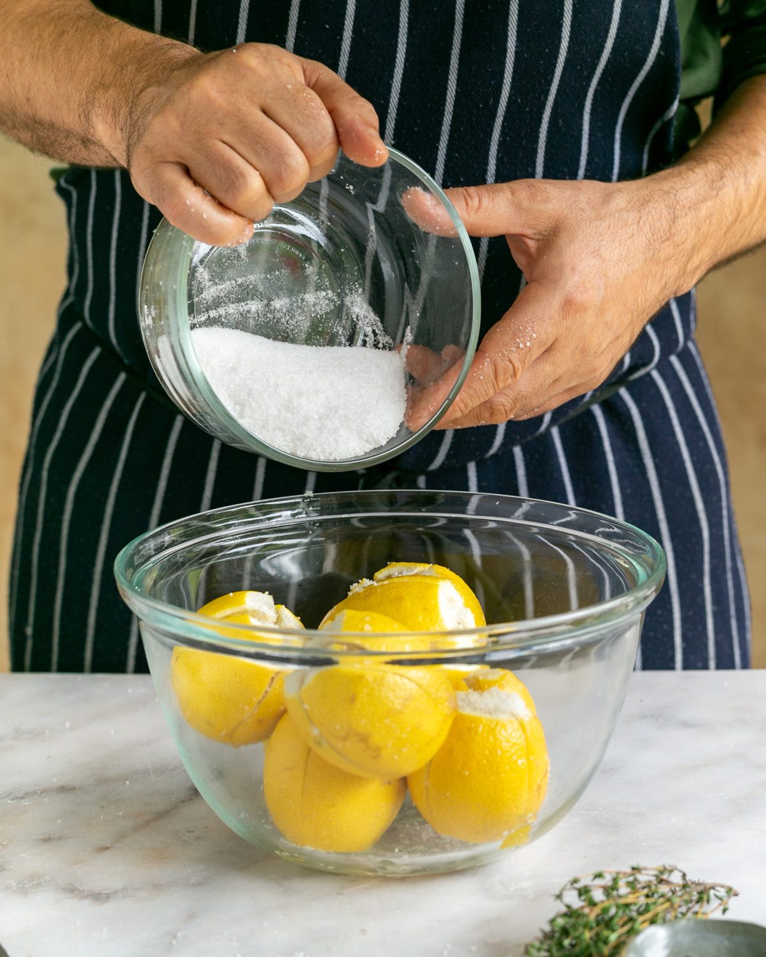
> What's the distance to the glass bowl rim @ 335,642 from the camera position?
approximately 624 mm
